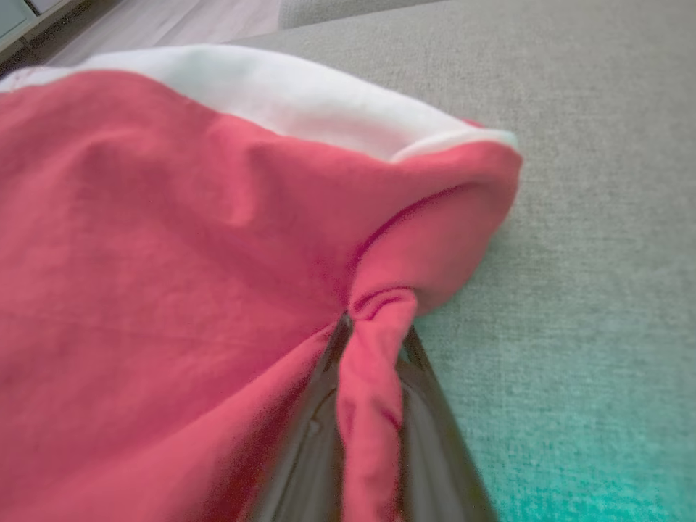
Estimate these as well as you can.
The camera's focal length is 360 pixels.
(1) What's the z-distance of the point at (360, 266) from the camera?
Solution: 9.0 cm
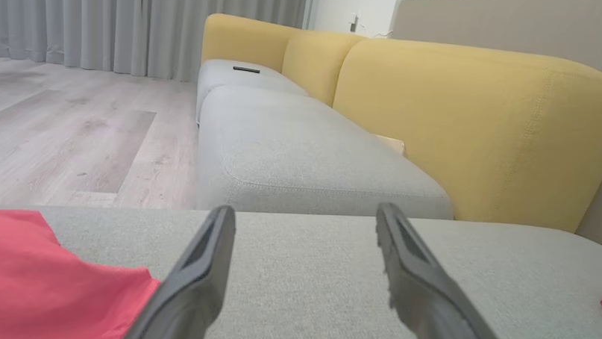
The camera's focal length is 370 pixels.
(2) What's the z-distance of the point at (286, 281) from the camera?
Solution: 35.4 cm
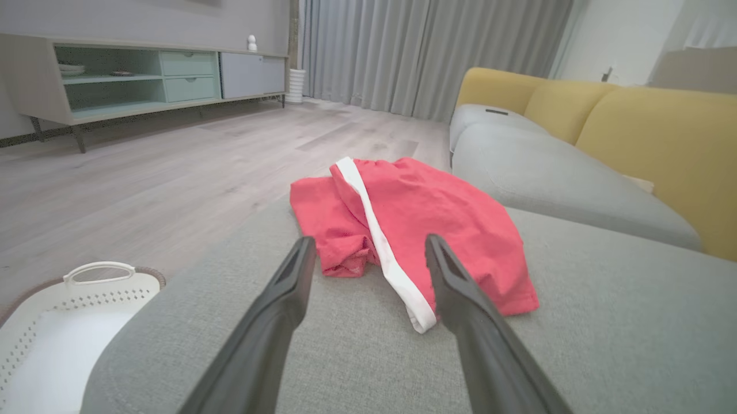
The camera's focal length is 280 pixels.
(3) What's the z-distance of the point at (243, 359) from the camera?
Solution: 6.0 cm
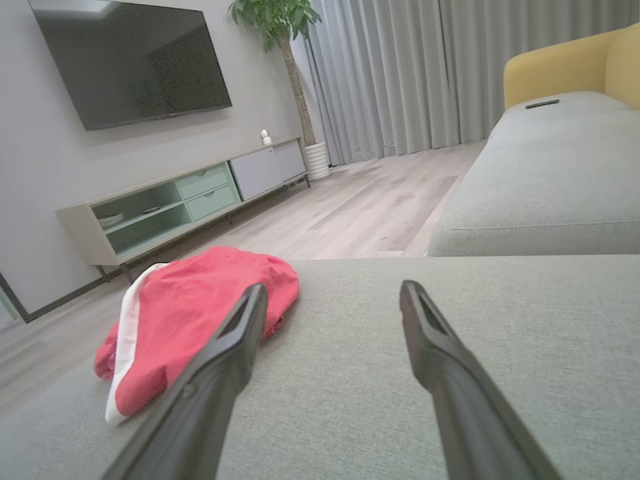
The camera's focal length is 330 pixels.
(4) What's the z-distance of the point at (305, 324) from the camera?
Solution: 35.1 cm
